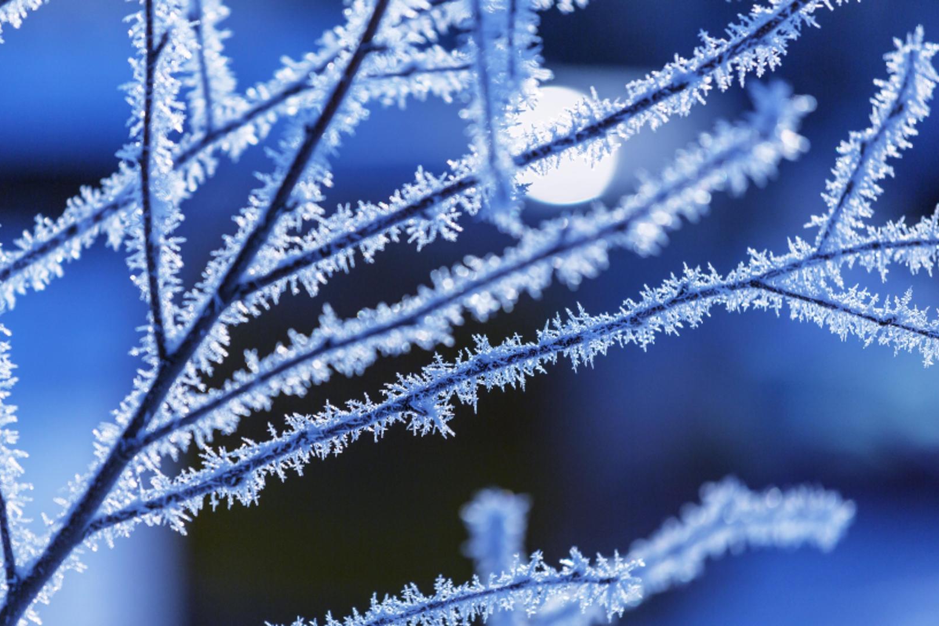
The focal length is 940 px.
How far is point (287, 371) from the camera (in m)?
0.144
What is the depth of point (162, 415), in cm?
14.9
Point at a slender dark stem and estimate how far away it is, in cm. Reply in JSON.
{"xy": [482, 369], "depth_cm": 15.0}
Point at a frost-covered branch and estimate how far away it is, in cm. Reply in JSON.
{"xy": [571, 346], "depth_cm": 15.1}
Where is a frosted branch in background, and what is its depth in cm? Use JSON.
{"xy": [510, 269], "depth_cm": 13.3}
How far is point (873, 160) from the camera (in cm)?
15.3
